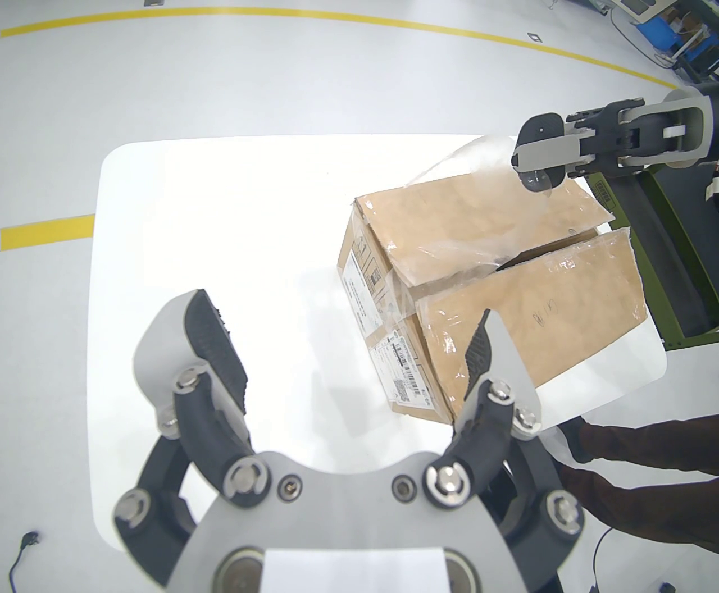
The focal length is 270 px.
Q: Tell me how far it is between pixel (394, 60) and pixel (556, 435). Answer in centimeters. A rough figure will do. Say it as you would aloud.
A: Two hundred twenty-nine centimetres
Q: what depth is pixel (267, 253) at
Answer in centimeters. A rough figure will do. Say it as you would aloud.
A: Forty-one centimetres
Q: If you measured from the camera, would pixel (556, 435) or pixel (161, 346) be closer?
A: Pixel (161, 346)
Q: From where this photo was taken, how far away is pixel (290, 430) (centimeters)? A rough figure will do. Say it as you would aloud.
A: Thirty-four centimetres
Q: Is pixel (413, 171) at less than 80 centimetres from the camera?
A: Yes
Q: How far is it from pixel (290, 430) over to pixel (544, 213) (centimeters)? A rough figure will do. Say it as you would aloud.
A: Forty-one centimetres
Q: how far is pixel (161, 346) from pixel (267, 253) in real life
Answer in centimeters. A rough figure will do. Say it as you would aloud.
A: Thirty-five centimetres
Q: Which is more close to camera, pixel (394, 60) or pixel (544, 213)?
A: Pixel (544, 213)
